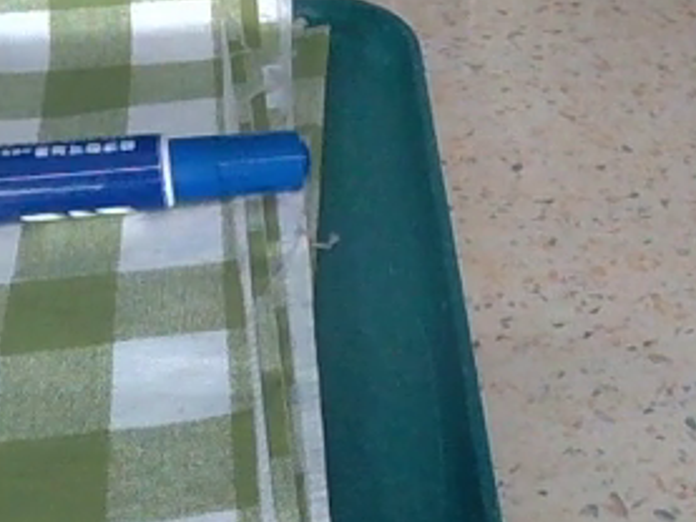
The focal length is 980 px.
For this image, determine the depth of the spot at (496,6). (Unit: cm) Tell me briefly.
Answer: About 35.1cm from the camera.
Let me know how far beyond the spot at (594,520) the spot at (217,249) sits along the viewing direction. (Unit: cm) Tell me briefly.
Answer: That's about 4.7cm.
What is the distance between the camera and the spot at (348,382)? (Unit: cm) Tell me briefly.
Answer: Around 21.0cm.
